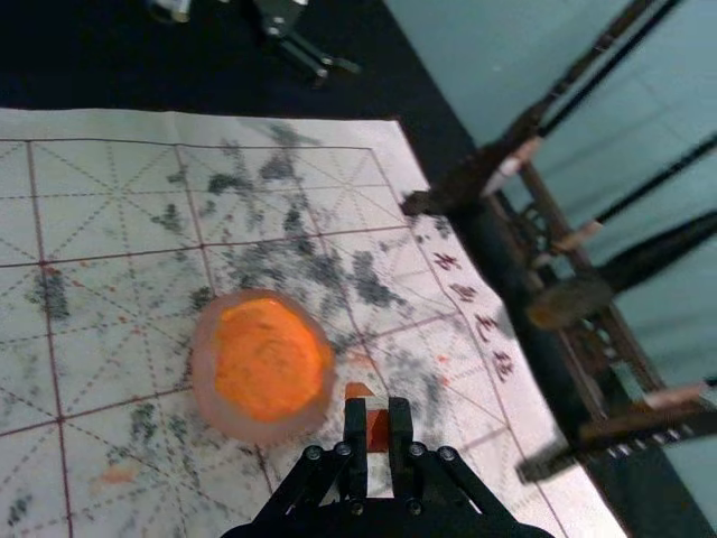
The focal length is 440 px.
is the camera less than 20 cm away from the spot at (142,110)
no
